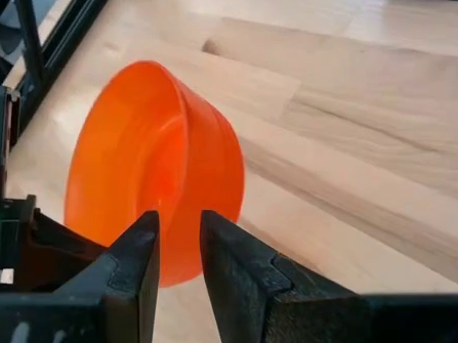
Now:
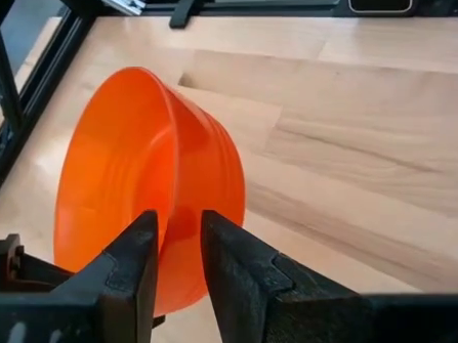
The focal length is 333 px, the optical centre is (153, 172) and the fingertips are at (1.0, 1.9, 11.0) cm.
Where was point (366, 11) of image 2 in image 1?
out of view
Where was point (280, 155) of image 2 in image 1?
[293, 125]
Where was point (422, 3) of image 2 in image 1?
out of view
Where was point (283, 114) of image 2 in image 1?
[301, 87]
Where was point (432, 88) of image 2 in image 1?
[450, 72]
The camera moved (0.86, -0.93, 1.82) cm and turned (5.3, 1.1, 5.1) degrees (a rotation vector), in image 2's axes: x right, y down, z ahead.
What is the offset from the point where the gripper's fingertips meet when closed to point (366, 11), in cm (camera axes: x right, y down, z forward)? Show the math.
Match in image 1: out of view, so can't triangulate
Depth ≈ 25.6 cm
Right of the camera ≈ 16.6 cm
Down from the camera ≈ -12.5 cm
Offset = (right, down, depth) - fingertips = (16.6, -12.5, 25.6) - (1.0, 1.9, 11.0) = (15.6, -14.4, 14.6) cm
Between the fingers? no
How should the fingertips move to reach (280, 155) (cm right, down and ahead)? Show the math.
Match in image 1: (293, 125)
Lens distortion: small
Corrected for the turn = (293, 125) rotated by (-5.3, -1.1, -5.1) degrees = (281, 145)
Disparity in y = 145 - 155 = -10 px
Pixels from centre = 145 - 172 = -27 px
Depth = (focal length · move down - pixels from centre · move ahead) / disparity = (333 · (-0.93) - (-27) · 1.82) / (-10) = (-309.69 - (-49.14)) / (-10) = -260.55 / (-10) = 26.1 cm
Right of the camera = (x - centre x) · depth / focal length = (280 - 153) · 26.1 / 333 = 10.0 cm
Down from the camera = (y - centre y) · depth / focal length = (155 - 172) · 26.1 / 333 = -1.3 cm
Offset = (right, down, depth) - fingertips = (10.0, -1.3, 26.1) - (1.0, 1.9, 11.0) = (9.0, -3.2, 15.1) cm
Between the fingers? no
